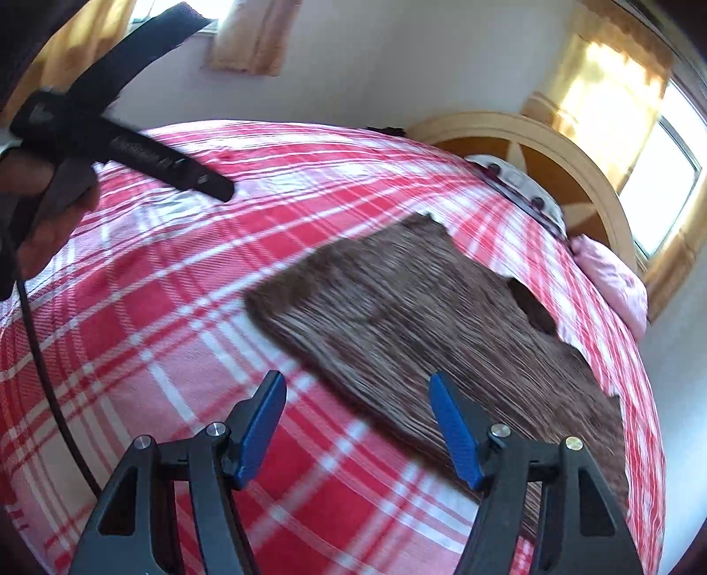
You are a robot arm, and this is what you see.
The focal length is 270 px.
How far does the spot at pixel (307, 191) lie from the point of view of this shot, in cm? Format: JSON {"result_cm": 33.4}
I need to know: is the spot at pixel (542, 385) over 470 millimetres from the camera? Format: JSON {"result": false}
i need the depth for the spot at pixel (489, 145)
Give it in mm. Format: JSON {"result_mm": 1326}
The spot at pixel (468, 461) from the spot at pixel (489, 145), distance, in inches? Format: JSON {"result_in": 71.0}
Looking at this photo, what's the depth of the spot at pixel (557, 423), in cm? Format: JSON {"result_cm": 19.1}
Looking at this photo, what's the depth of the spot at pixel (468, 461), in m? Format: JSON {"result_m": 0.069}
